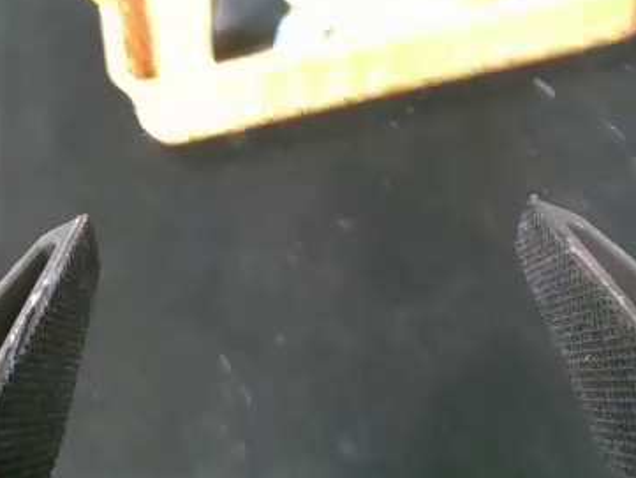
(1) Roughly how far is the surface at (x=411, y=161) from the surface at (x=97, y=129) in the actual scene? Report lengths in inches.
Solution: 10.2 in.
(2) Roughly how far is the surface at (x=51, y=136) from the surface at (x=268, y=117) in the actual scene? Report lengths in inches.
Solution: 7.4 in.
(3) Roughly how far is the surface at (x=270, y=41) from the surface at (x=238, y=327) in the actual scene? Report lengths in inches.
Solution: 8.6 in.
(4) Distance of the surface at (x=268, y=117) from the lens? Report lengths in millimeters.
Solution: 451 mm.
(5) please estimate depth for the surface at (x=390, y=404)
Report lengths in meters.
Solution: 0.371 m.
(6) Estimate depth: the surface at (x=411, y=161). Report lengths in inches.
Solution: 17.2 in.
